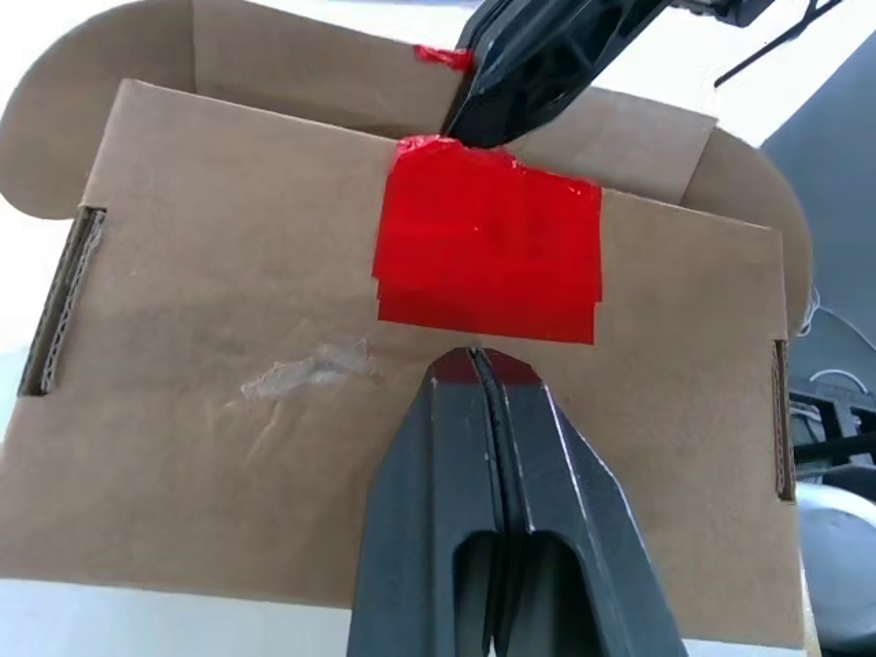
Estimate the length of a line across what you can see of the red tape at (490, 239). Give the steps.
Physical size ≈ 4.9 cm
Opposite edges: (380, 224), (600, 255)
Apparent size = √((600 - 380)² + (255 - 224)²) = 222 px
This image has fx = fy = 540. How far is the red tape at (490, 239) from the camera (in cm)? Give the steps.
Depth = focal length · physical size / apparent size = 540 · 4.9 / 222 = 11.9 cm
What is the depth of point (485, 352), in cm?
9.7
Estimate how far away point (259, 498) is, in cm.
9.1
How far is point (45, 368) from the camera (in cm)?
9.0
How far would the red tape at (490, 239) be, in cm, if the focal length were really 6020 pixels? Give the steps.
Depth = focal length · physical size / apparent size = 6020 · 4.9 / 222 = 132.9 cm
